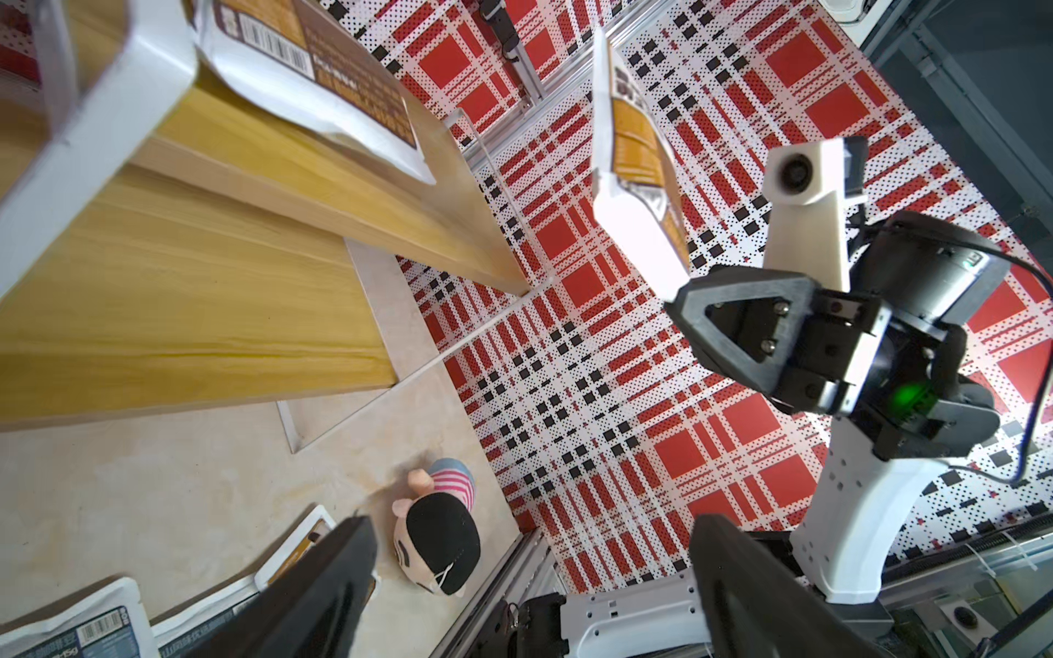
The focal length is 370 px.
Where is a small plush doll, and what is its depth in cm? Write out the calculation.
Location: (436, 535)
Endpoints: (394, 529), (475, 525)
Size in pixels = √((475 − 394)² + (529 − 525)²) = 81 px
Actual size ≈ 9.8 cm
Distance from the camera = focal length × actual size ÷ size in pixels = 370 × 9.8 ÷ 81 = 44.8 cm
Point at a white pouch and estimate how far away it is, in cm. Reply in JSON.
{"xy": [279, 51], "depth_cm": 12.4}
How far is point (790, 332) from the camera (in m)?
0.211
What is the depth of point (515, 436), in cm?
81.3
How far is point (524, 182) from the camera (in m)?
0.819
